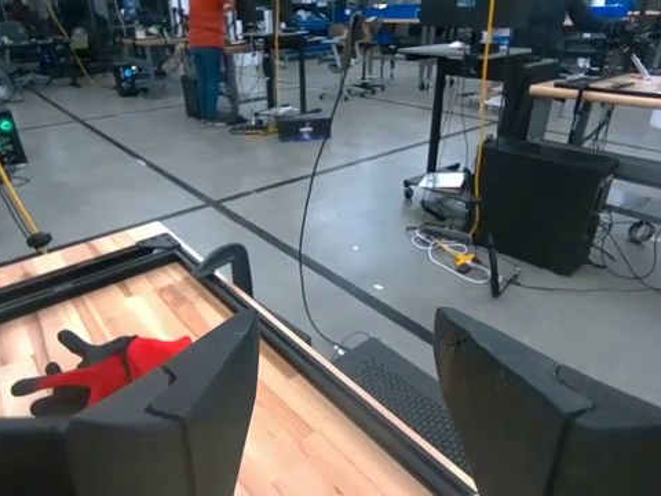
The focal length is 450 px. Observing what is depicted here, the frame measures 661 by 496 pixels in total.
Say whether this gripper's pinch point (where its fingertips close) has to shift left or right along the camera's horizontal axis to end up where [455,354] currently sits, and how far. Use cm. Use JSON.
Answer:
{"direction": "right", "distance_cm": 2.1}

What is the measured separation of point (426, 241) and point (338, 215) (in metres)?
0.65

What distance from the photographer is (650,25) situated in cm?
268.1

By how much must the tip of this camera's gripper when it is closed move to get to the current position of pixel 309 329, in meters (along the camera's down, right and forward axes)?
(0.346, -0.103, 1.872)

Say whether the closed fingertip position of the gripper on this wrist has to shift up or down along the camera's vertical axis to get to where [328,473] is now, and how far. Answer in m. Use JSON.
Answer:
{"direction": "down", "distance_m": 0.198}

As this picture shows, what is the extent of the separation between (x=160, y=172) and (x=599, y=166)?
10.693 ft

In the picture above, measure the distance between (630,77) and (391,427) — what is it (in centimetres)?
288.2

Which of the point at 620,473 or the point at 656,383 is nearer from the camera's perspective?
the point at 620,473

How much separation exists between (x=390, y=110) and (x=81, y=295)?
5.56 metres

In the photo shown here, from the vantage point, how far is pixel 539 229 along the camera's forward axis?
235.7cm

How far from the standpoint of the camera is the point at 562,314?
2068mm

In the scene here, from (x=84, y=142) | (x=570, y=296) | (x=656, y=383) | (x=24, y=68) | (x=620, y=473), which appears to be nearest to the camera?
(x=620, y=473)

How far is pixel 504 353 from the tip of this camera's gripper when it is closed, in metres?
0.04

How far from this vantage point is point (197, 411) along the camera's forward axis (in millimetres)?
61

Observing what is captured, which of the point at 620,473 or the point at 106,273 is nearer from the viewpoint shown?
the point at 620,473

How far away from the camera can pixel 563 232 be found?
2286 millimetres

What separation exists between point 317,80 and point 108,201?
160.51 inches

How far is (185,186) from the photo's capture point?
11.705 ft

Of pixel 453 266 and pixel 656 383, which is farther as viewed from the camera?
pixel 453 266

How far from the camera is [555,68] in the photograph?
2532 millimetres

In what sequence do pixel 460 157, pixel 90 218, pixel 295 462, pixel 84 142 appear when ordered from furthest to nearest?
pixel 84 142 > pixel 460 157 > pixel 90 218 > pixel 295 462

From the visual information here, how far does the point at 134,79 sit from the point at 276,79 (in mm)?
2927

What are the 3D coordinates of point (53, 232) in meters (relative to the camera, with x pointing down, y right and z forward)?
(-0.107, -1.863, 2.874)

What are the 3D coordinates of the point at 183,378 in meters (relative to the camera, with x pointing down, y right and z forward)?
(0.020, -0.023, 0.067)

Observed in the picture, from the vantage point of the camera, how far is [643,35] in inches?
100.92

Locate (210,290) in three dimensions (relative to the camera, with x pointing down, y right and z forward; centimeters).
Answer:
(6.7, -19.2, 69.6)

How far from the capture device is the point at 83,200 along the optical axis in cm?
333.2
